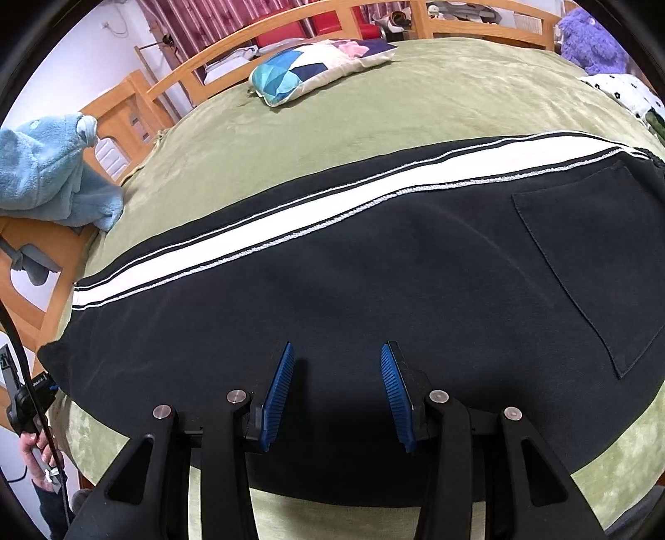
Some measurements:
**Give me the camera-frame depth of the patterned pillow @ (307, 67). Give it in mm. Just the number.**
398

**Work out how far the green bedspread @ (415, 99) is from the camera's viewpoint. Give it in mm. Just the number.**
316

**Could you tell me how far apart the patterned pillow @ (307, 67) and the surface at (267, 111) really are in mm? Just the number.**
137

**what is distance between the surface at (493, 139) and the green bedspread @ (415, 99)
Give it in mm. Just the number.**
208

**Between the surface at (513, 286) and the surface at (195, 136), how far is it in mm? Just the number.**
805

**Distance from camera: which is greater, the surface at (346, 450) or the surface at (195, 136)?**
surface at (195, 136)

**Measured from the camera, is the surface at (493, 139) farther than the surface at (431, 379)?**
Yes

